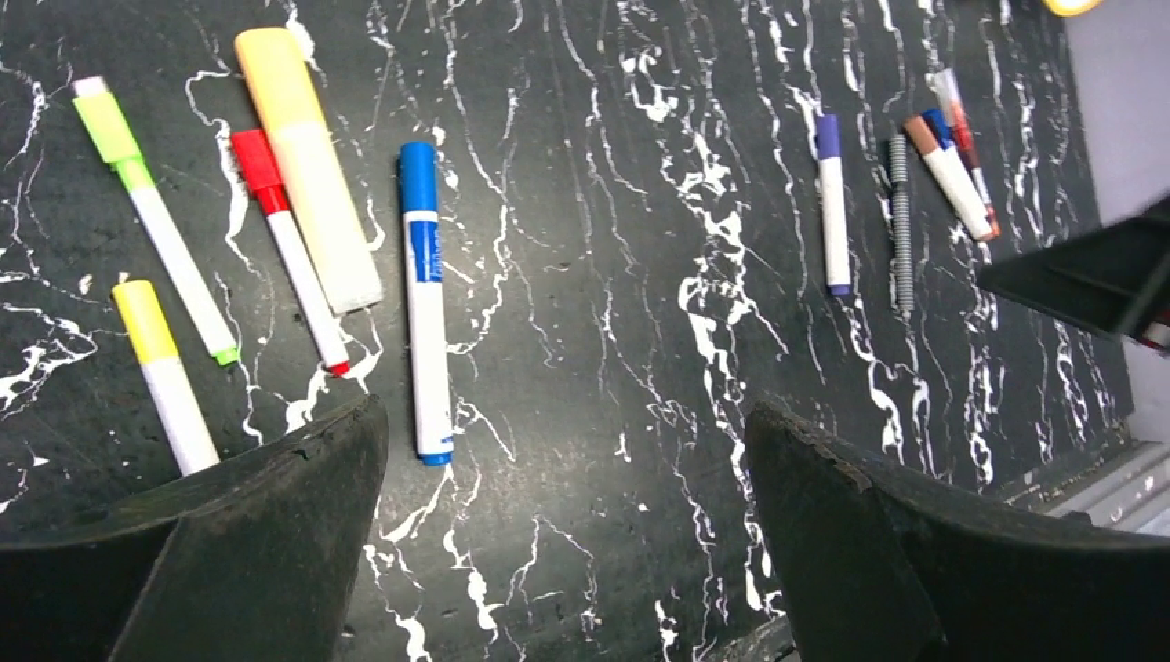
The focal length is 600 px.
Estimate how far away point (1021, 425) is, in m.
0.502
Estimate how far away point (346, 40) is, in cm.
26.7
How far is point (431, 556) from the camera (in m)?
0.271
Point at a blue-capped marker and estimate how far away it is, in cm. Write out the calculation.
Position in the image: (415, 157)
Endpoints: (416, 142), (435, 465)
Size in pixels = √((435 − 416)² + (465 − 142)²) = 324 px
Real size ≈ 14.3 cm
Distance = focal length × real size ÷ size in pixels = 600 × 14.3 ÷ 324 = 26.5 cm
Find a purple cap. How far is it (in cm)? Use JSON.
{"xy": [827, 120], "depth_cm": 40.2}
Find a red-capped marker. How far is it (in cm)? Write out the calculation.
Position in the image: (250, 144)
Endpoints: (245, 131), (337, 375)
Size in pixels = √((337 − 245)² + (375 − 131)²) = 261 px
Real size ≈ 10.4 cm
Distance = focal length × real size ÷ size in pixels = 600 × 10.4 ÷ 261 = 23.9 cm
